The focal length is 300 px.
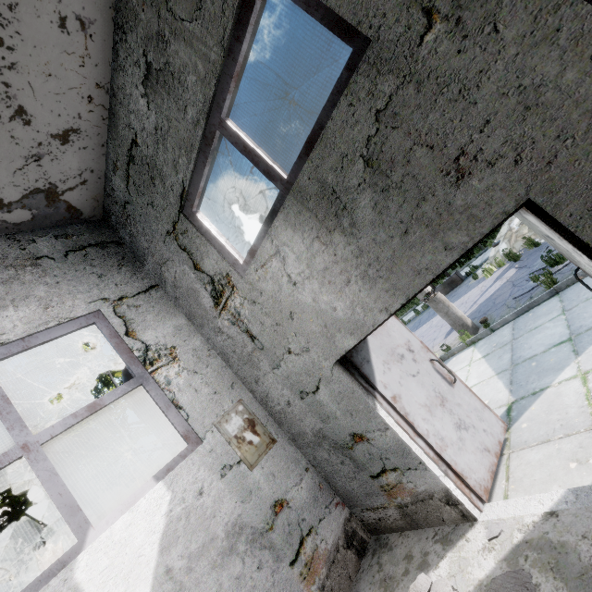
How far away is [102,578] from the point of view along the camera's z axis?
285cm

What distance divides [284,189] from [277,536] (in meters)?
4.20

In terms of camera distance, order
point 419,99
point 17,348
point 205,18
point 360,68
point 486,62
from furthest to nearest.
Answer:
point 17,348, point 205,18, point 360,68, point 419,99, point 486,62

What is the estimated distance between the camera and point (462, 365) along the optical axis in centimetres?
683

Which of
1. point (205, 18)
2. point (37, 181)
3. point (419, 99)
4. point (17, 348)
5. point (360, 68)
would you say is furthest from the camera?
point (37, 181)

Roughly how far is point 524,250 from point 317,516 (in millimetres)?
11051

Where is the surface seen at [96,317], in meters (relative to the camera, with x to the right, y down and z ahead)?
(-2.95, 0.32, 4.38)

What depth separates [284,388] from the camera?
4203 millimetres

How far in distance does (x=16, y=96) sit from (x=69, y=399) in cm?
703

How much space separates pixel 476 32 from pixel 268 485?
16.4 ft

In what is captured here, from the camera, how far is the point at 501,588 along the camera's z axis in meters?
2.44

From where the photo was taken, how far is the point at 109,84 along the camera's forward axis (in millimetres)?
4004

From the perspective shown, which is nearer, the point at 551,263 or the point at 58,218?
the point at 58,218

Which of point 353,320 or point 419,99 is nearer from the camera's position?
point 419,99

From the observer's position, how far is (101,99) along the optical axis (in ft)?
13.3

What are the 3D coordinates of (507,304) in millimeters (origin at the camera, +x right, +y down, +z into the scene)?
(5537, 230, 7754)

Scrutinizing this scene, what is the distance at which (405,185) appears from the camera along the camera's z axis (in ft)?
7.79

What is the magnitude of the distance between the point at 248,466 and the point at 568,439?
3783mm

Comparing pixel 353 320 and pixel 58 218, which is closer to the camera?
pixel 353 320

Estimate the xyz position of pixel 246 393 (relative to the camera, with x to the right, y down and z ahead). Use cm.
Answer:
(-79, 156, 472)

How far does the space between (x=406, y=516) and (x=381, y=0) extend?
5.16 metres

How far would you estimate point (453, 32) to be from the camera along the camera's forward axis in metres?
1.90

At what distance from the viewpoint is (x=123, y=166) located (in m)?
4.51
